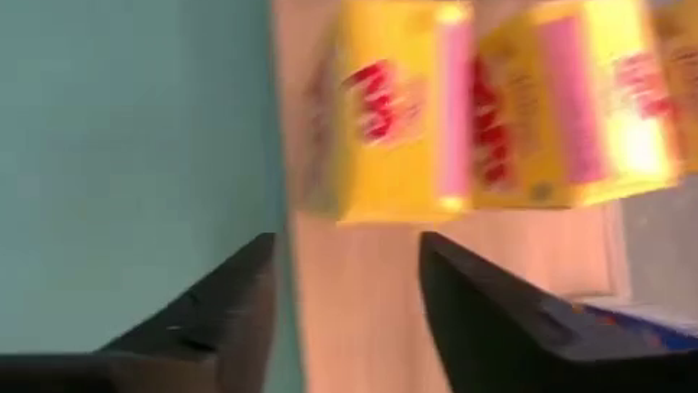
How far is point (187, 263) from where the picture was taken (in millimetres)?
287

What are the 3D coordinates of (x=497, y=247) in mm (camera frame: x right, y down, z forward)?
(87, 30, 285)

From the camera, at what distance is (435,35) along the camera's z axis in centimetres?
14.3

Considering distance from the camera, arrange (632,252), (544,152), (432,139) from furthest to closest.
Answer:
(632,252), (544,152), (432,139)

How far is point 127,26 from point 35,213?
127mm

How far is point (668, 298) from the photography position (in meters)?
1.368

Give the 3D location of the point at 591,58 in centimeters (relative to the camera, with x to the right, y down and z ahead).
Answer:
(7.9, -4.5, 15.7)

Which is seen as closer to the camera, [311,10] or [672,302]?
[311,10]

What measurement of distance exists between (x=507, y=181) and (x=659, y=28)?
9.3cm

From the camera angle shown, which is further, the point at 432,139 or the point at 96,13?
the point at 96,13

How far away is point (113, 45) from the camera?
0.279m

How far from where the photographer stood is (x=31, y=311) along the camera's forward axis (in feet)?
0.875

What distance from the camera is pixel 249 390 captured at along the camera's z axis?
0.260 feet

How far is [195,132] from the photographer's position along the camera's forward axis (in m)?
0.290

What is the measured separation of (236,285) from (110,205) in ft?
0.780

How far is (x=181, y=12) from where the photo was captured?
289 mm

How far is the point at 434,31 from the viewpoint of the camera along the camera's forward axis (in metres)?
0.142

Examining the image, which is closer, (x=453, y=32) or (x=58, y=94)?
(x=453, y=32)

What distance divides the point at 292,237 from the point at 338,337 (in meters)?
0.061

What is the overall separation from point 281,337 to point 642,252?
1.357 meters

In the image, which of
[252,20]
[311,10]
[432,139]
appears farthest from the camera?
[252,20]

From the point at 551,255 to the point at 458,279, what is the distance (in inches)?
9.12

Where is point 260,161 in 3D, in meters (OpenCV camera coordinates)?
(-0.057, -0.023, 0.299)
